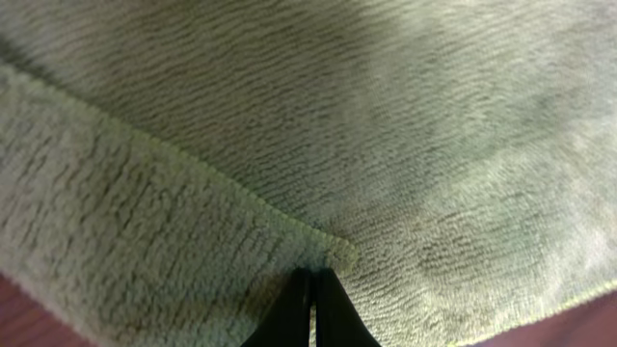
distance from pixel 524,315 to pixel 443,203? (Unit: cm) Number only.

5.2

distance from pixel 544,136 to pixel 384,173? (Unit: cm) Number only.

4.8

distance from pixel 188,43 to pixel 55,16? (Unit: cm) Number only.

3.1

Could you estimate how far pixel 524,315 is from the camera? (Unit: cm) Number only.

10.4

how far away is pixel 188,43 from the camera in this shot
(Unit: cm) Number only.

8.0

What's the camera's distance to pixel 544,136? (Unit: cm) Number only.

9.0

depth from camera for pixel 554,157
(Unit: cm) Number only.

9.1

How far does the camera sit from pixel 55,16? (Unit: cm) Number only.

7.6

